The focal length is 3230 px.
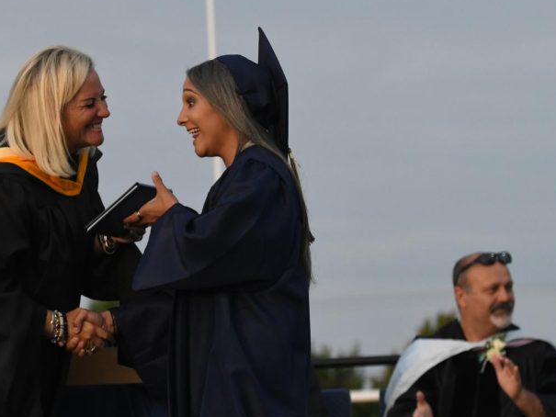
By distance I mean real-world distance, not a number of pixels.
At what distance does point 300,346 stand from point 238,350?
335 mm

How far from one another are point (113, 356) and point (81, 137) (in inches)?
29.3

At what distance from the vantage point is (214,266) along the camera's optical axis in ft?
31.7

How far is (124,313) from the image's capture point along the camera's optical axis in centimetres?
1049

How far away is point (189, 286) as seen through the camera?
970cm

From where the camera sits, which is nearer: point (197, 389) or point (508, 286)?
point (197, 389)

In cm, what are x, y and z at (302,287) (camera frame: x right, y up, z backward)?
(8, -24, -1008)

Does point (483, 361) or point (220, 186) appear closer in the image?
point (220, 186)

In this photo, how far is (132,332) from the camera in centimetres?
1048

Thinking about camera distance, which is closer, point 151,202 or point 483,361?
point 151,202

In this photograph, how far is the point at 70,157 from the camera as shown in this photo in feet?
36.1

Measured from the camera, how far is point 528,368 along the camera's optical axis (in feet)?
42.2

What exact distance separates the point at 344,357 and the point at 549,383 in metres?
2.55

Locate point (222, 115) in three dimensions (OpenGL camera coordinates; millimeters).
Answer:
(-171, 289, -10021)

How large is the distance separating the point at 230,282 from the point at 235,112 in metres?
0.61

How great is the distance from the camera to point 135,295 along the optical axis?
1086 centimetres

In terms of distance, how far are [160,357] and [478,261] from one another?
2486 mm

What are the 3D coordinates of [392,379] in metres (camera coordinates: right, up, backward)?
(0.47, -0.70, -13.15)

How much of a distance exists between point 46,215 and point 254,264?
1075 millimetres

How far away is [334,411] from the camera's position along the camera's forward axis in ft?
44.4

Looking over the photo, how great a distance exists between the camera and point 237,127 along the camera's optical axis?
10038 mm
